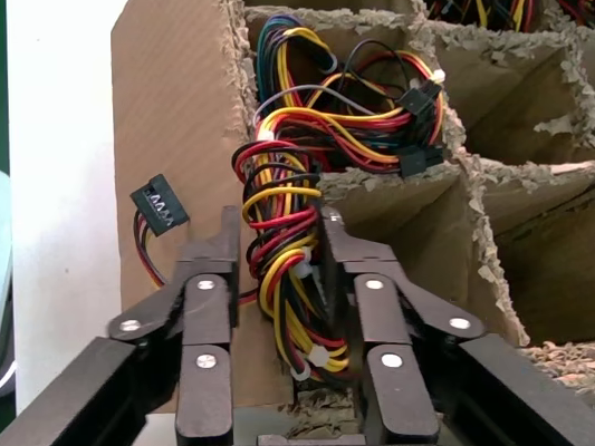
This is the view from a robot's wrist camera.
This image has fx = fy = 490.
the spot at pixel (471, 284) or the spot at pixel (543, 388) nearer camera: the spot at pixel (543, 388)
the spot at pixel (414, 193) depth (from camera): 23.6 centimeters
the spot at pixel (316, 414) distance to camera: 16.4 centimeters
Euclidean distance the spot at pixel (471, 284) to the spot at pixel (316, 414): 10.4 centimeters
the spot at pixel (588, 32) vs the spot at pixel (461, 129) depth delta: 4.9 centimeters
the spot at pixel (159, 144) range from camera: 25.1 centimeters
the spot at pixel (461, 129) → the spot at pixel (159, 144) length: 15.1 centimeters
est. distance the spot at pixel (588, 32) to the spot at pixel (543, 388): 26.9 centimeters
